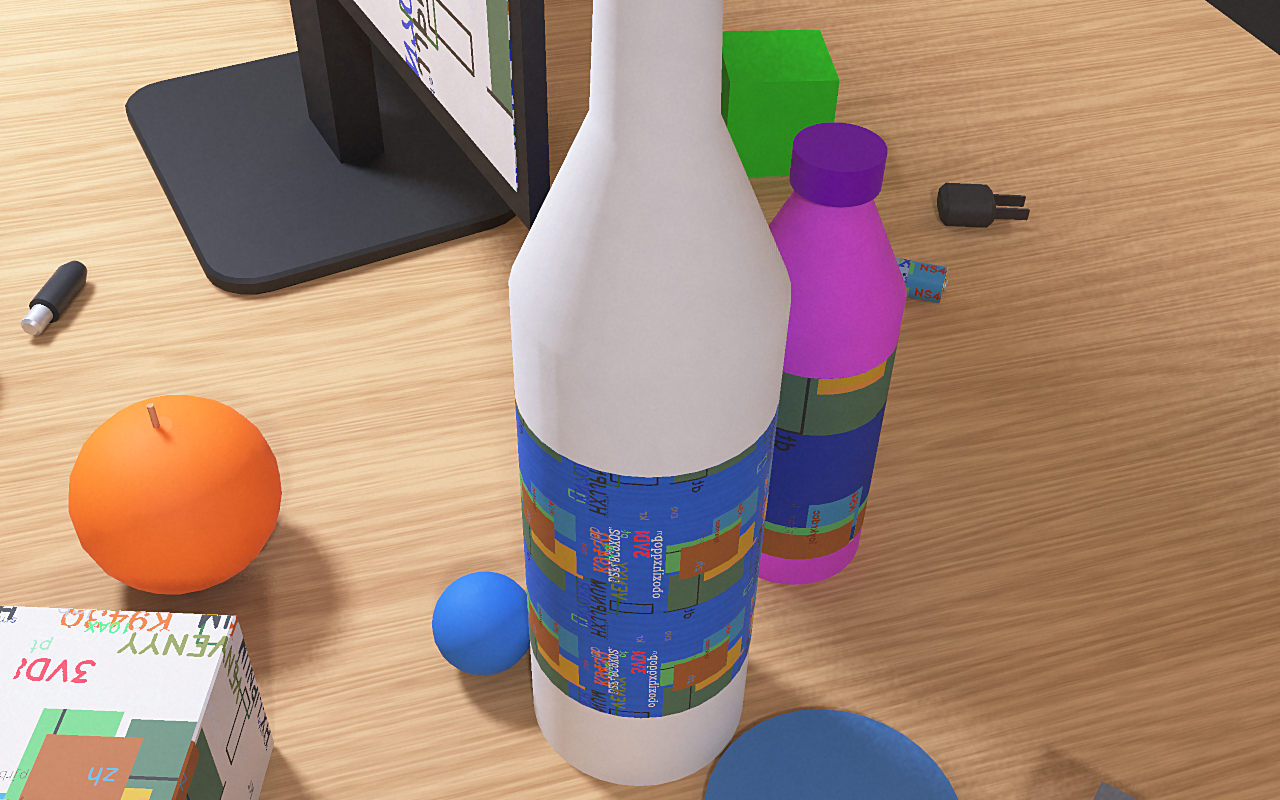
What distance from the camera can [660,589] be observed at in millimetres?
383

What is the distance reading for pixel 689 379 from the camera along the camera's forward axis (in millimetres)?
331

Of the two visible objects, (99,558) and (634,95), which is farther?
(99,558)

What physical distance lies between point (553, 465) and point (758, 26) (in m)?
0.58

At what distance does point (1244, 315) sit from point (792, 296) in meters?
0.33

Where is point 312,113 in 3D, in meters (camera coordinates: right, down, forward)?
(-0.185, -0.161, 0.746)

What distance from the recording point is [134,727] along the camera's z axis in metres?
0.38

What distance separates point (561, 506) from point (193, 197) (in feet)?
1.35

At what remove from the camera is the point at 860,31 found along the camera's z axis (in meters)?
0.87

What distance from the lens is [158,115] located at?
2.481ft

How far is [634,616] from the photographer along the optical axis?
0.39 meters

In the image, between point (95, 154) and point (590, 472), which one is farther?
point (95, 154)

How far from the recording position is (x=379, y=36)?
0.55 m

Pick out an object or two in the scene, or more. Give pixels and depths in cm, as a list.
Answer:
- cube [774, 93]: 70.4 cm
- bottle [830, 352]: 44.0 cm

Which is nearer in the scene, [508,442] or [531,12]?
[531,12]

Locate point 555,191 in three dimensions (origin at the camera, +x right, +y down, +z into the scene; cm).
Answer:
(-2.1, -5.2, 33.3)

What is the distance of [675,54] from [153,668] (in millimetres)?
243

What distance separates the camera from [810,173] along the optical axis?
0.41m
